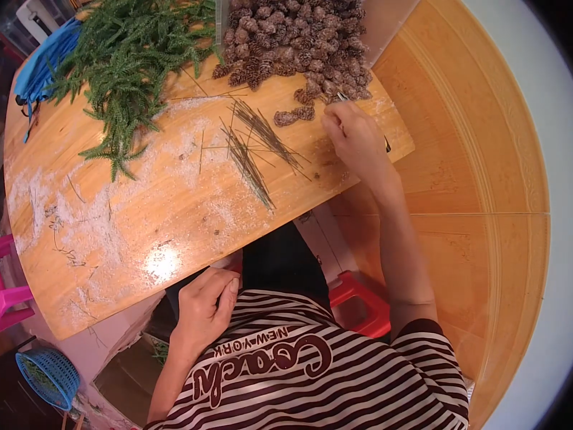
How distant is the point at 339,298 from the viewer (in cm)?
92.4

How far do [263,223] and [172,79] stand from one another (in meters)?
0.287

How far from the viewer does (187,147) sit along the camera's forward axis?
28.6cm

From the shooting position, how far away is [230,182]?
0.993ft

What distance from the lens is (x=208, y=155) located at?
0.963 ft

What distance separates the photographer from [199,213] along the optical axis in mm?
291

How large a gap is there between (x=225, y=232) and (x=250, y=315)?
0.518ft

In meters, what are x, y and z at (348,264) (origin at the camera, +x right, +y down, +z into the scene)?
(0.342, 0.267, 1.153)

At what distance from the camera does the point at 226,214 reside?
30.1cm

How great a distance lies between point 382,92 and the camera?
375 mm

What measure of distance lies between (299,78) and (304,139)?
0.122 m

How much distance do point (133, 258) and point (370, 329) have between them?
718mm

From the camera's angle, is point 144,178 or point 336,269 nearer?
point 144,178

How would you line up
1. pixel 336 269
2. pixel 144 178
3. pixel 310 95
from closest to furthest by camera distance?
pixel 144 178
pixel 310 95
pixel 336 269

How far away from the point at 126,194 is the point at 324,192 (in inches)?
11.92

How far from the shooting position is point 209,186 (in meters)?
0.296

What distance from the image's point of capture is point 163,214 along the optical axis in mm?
277

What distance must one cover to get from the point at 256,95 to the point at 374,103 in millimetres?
230

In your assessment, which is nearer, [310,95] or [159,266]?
[159,266]

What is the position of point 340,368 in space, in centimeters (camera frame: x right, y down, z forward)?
(6.7, 17.6, 20.3)

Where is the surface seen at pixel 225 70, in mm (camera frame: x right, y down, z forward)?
(-91, -232, 286)

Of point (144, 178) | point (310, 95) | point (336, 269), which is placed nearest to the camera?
point (144, 178)

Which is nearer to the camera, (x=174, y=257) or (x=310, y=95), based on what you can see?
(x=174, y=257)
